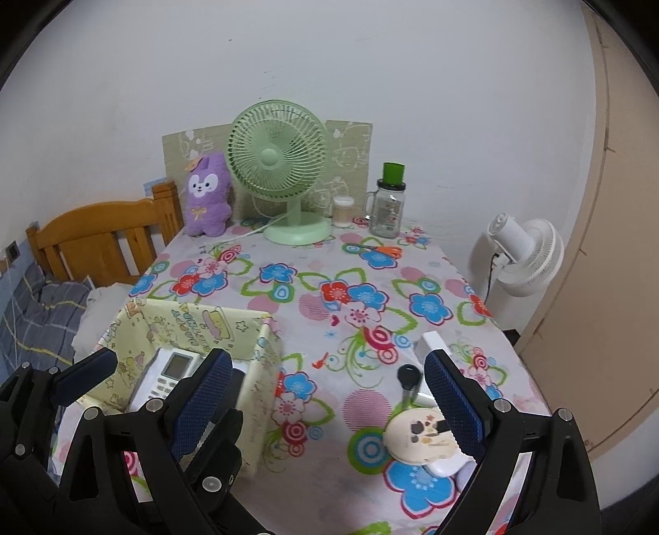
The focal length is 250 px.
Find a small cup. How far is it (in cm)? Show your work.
Position in the image: (343, 210)
Endpoints: (342, 227), (344, 196)
Span in pixels = sqrt((344 - 342)^2 + (227 - 196)^2) = 31 px
Physical span: about 8.4 cm
Depth = focal length * physical span / span in pixels = 250 * 8.4 / 31 = 67.7 cm
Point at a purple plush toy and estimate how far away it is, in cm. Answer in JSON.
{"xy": [206, 193], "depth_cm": 55.5}
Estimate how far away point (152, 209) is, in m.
0.599
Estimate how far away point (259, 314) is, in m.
0.251
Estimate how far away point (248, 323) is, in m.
0.256
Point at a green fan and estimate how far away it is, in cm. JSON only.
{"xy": [279, 173], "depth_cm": 44.1}
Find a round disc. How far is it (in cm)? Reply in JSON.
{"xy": [420, 440], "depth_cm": 20.8}
